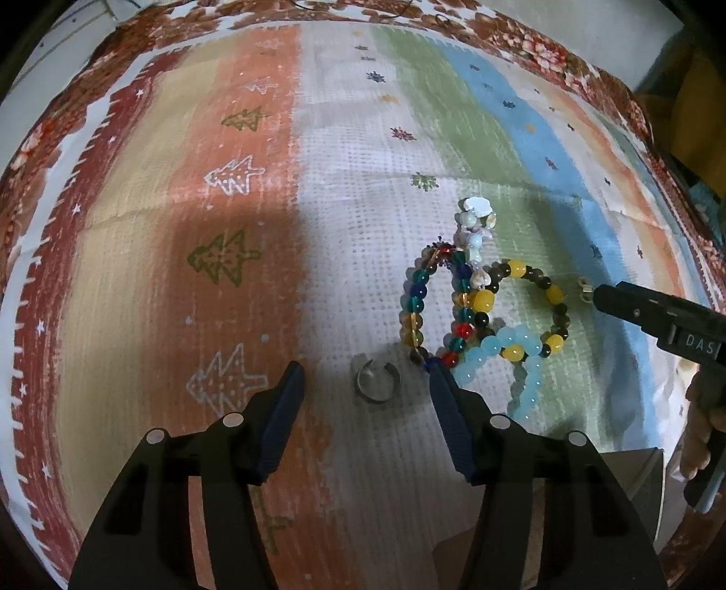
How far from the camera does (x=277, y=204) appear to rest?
159mm

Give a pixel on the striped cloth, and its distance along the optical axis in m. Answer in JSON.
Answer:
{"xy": [181, 282], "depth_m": 0.131}

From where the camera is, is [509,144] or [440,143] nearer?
[440,143]

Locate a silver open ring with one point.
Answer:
[376, 385]

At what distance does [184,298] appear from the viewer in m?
0.13

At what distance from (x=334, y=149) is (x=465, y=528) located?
262mm

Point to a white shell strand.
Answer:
[474,226]

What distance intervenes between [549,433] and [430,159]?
0.720ft

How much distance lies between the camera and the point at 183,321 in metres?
0.12

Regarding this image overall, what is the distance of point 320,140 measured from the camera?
0.18 metres

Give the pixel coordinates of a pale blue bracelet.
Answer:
(528, 363)

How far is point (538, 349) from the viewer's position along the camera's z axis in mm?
144

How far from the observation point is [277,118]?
0.19 metres

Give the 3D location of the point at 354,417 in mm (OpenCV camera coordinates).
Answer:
(-6, 56, 124)

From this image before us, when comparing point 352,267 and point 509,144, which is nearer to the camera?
point 352,267

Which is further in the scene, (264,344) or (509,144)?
(509,144)

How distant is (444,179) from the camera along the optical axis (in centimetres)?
19.3

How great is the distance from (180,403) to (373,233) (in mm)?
143

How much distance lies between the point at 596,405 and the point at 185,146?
38.7 cm

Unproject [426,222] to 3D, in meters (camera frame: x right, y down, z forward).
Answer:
(0.038, -0.050, 0.174)

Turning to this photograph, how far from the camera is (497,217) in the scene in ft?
0.63
